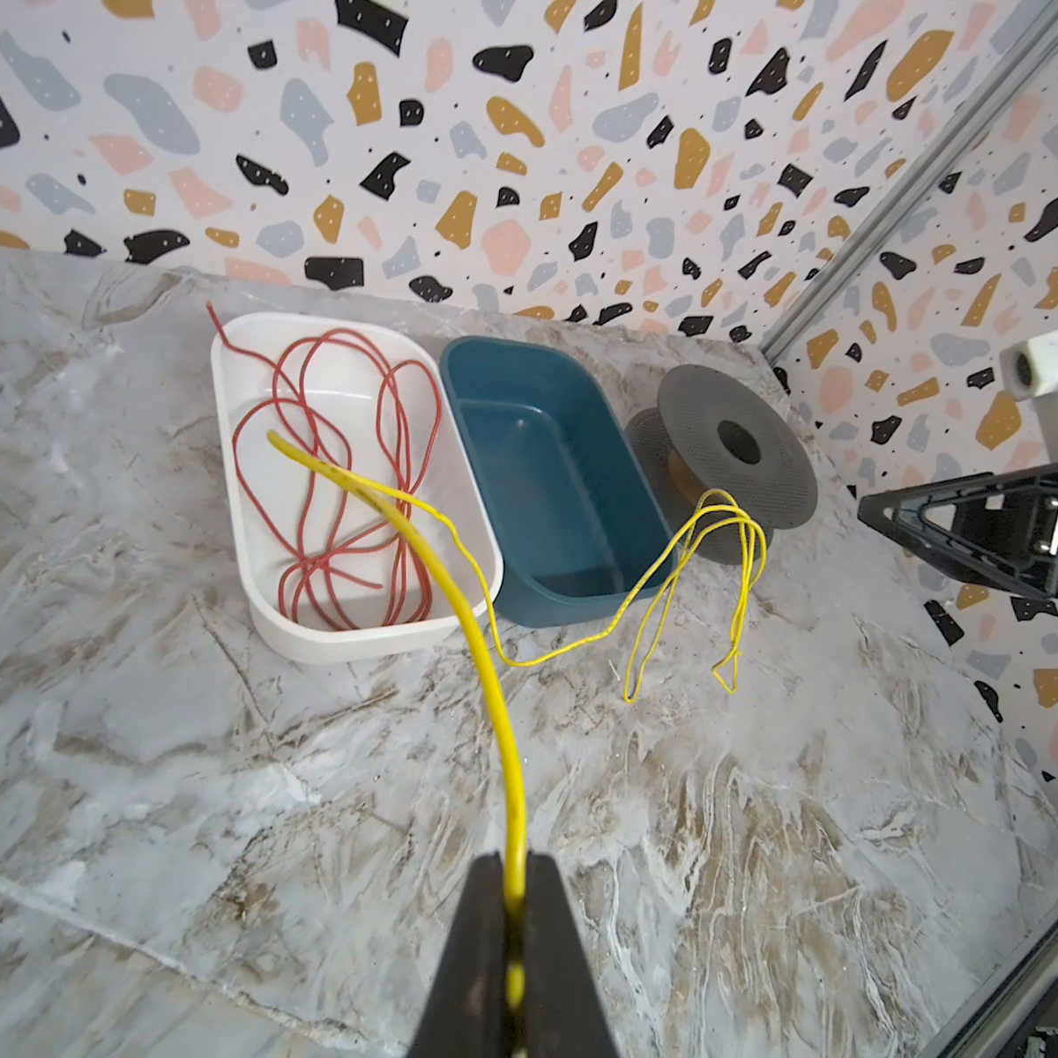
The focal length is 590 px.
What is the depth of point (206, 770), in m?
0.330
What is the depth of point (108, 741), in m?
0.318
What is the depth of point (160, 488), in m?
0.397
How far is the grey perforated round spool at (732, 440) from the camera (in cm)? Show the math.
Actual size ≈ 19.6 cm
Opposite edges: (667, 375), (809, 518)
Apparent size = √((809 − 667)² + (518 − 375)²) = 202 px
Distance from the camera = focal length × actual size ÷ apparent size = 590 × 19.6 ÷ 202 = 57.2 cm
